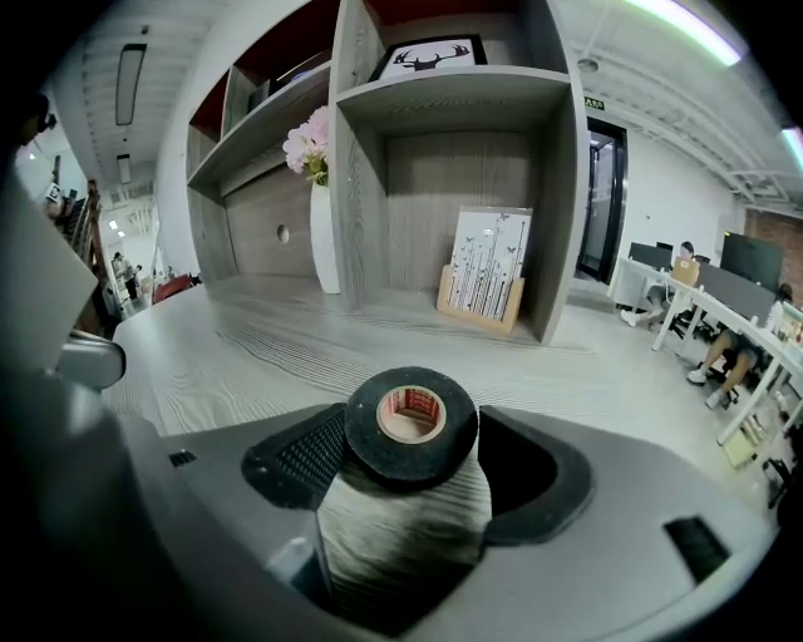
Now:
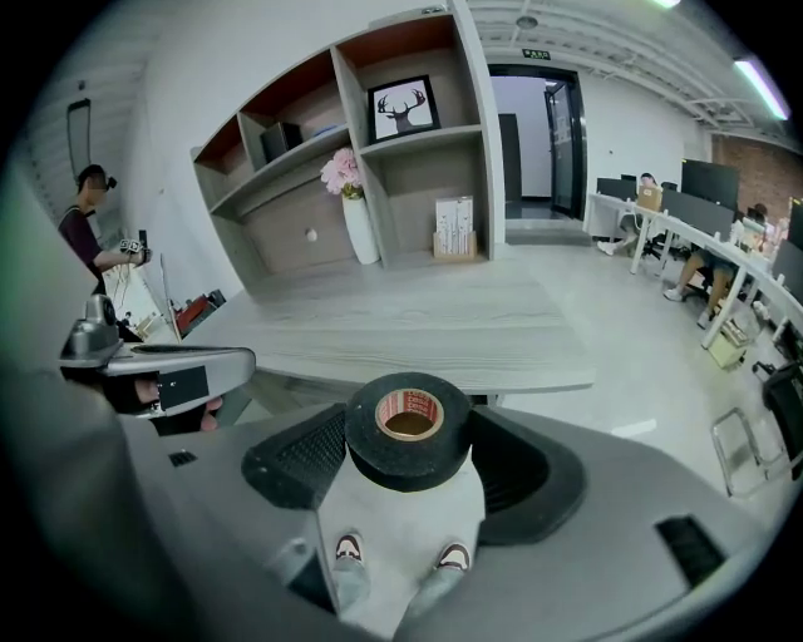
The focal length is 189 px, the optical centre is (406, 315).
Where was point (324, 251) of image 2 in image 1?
[290, 259]
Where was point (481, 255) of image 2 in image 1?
[523, 327]
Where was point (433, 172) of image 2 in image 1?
[465, 166]
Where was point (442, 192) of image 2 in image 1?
[475, 200]
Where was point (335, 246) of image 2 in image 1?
[307, 256]
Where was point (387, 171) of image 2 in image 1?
[392, 156]
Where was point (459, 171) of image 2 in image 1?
[511, 173]
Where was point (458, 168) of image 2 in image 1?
[509, 168]
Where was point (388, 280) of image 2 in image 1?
[330, 340]
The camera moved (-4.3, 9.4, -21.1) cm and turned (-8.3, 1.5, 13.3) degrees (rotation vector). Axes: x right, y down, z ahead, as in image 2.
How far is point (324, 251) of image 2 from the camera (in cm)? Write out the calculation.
Match in image 1: (290, 259)
Lens distortion: too large to triangulate
Depth ≈ 61.8 cm
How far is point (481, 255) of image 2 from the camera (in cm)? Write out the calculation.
Match in image 1: (523, 327)
Lens distortion: too large to triangulate
Depth ≈ 43.1 cm
